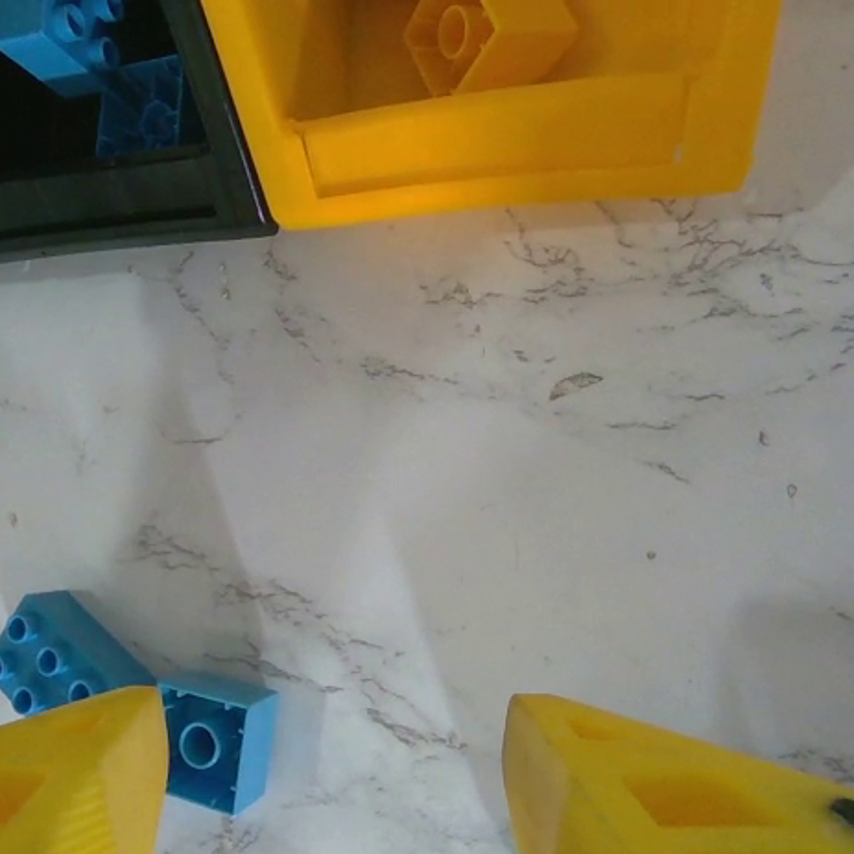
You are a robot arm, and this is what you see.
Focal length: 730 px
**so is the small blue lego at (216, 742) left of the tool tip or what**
yes

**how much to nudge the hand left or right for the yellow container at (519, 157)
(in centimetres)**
4.4 cm right

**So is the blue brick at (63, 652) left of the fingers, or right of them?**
left

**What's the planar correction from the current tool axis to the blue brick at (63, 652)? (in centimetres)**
8.6 cm left, 8.2 cm down

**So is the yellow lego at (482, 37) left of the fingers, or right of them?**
right

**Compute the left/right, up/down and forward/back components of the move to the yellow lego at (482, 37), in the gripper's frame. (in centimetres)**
3.9 cm right, 9.2 cm up, 15.8 cm forward

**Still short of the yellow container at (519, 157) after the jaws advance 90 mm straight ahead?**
yes

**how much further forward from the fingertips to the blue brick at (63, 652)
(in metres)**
0.110 m

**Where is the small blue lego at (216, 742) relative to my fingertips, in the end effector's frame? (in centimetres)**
3.4 cm left, 9.0 cm down, 8.2 cm forward

